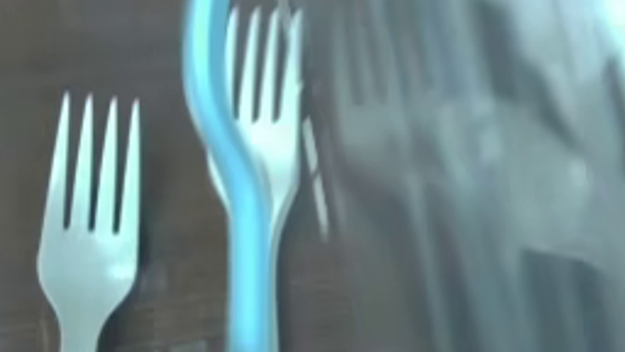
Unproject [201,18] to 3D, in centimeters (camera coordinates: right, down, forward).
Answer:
(-3.4, -4.8, 23.8)

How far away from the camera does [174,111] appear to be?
235 millimetres

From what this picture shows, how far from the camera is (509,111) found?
0.834 ft

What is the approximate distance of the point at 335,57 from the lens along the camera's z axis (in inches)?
9.74

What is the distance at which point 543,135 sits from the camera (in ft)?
0.84

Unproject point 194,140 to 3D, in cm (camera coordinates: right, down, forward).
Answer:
(-3.6, -1.1, 23.6)

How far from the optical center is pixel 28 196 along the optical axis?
0.736 feet

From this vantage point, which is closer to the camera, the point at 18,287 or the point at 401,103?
the point at 18,287

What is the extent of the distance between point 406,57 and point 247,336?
9.9 centimetres

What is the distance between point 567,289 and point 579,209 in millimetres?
26

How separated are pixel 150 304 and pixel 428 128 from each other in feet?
0.33

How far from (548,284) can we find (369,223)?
0.202 feet

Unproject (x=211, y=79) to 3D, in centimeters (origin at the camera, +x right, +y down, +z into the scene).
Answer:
(-3.1, -2.9, 23.8)

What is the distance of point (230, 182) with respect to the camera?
237mm

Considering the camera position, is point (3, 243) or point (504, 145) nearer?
point (3, 243)

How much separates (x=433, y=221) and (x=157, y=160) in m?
0.09

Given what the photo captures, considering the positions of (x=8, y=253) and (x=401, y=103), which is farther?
(x=401, y=103)

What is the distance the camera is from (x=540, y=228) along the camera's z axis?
25.7 cm

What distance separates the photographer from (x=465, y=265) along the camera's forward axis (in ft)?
0.83

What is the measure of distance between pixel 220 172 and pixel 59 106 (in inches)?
2.01

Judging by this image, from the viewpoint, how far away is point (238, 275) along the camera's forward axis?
0.24 meters
